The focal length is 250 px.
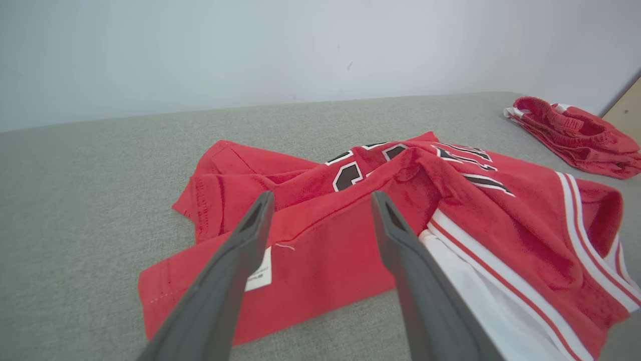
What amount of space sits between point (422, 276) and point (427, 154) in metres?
0.130

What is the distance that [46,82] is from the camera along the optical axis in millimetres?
366

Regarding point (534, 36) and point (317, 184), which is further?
point (534, 36)

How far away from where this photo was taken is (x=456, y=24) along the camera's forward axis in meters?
0.523

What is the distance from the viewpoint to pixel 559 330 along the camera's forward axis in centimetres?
15.0

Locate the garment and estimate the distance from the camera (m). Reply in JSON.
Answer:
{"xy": [321, 250], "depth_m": 0.154}

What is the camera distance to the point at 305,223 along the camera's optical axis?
0.510ft

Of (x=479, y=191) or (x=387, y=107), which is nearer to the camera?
(x=479, y=191)

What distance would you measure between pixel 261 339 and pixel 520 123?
1.508ft

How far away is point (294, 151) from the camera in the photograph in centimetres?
26.6

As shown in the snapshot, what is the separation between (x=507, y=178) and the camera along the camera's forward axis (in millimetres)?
182

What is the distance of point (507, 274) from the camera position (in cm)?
15.8

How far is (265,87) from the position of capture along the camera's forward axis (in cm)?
48.9

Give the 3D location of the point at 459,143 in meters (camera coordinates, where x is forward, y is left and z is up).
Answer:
(0.314, -0.182, 0.038)

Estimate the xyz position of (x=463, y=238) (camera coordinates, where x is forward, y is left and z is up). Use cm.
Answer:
(17.0, -10.1, -4.6)

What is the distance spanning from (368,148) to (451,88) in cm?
57.9

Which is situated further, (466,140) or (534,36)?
(534,36)

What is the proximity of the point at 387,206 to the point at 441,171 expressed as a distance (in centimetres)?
10.4
